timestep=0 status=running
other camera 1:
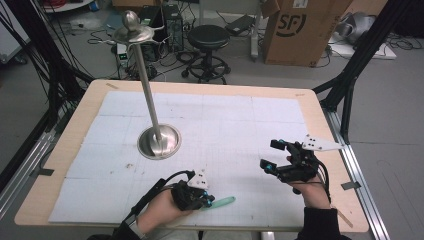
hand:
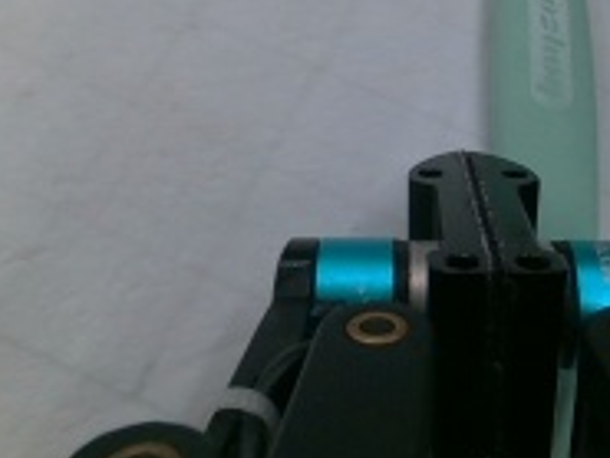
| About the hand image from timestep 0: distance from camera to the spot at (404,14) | 5.0 inches |
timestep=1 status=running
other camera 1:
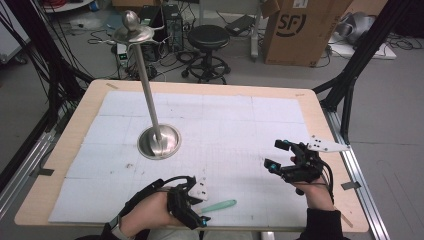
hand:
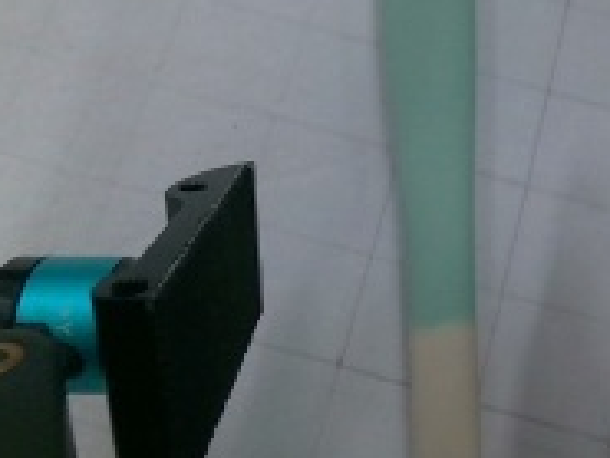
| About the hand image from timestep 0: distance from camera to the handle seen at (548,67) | 4.7 inches |
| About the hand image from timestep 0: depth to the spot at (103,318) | 4.3 inches |
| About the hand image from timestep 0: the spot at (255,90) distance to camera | 4.8 inches |
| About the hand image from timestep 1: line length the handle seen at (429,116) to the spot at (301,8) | 1.3 inches |
